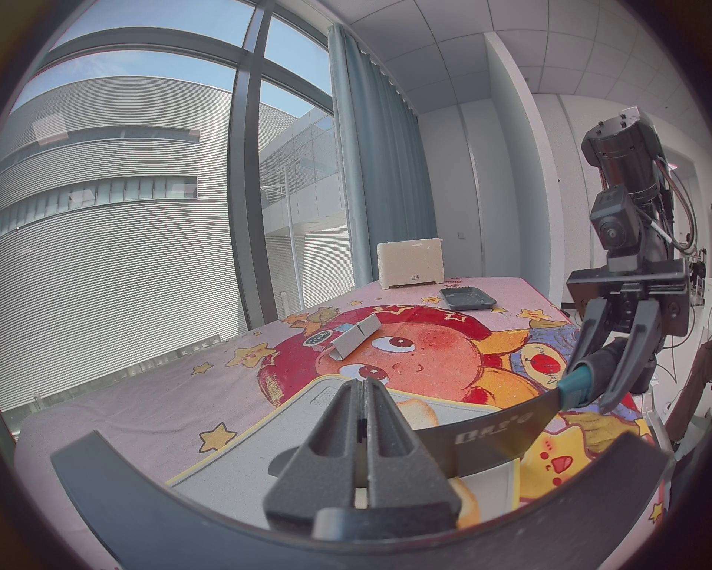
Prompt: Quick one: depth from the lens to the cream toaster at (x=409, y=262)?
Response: about 0.659 metres

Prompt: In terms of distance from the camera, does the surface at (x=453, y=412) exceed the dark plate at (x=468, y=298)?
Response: no

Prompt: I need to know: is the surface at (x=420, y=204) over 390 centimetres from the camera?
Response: no

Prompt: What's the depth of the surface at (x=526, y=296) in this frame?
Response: about 0.383 metres

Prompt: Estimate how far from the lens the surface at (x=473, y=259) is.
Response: about 2.718 metres

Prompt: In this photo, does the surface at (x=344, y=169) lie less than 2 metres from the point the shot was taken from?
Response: yes

